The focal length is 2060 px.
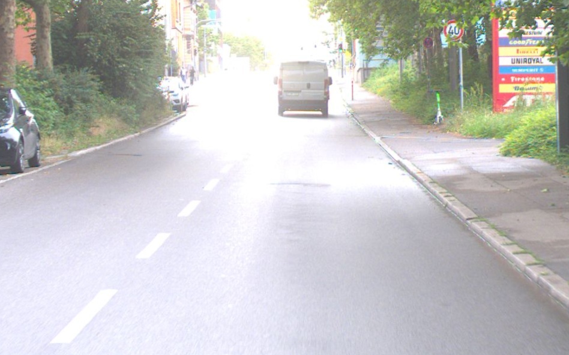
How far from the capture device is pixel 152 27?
202 ft

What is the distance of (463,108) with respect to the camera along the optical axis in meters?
64.5

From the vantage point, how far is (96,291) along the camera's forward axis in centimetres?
1539

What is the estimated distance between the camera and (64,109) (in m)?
45.0

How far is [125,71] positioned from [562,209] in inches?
1513

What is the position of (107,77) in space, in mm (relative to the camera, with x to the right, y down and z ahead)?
(-4396, -2472, 51254)

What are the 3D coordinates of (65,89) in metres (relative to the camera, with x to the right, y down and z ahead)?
(-4.82, -1.93, 45.35)

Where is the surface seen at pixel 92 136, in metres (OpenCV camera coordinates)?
(-4.40, -0.94, 47.25)

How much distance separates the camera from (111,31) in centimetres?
6093

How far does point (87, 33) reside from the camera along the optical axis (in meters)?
61.8

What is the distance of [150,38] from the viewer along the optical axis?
61.1 m

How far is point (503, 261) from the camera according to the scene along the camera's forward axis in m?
18.1

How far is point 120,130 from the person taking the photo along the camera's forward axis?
52.0 m
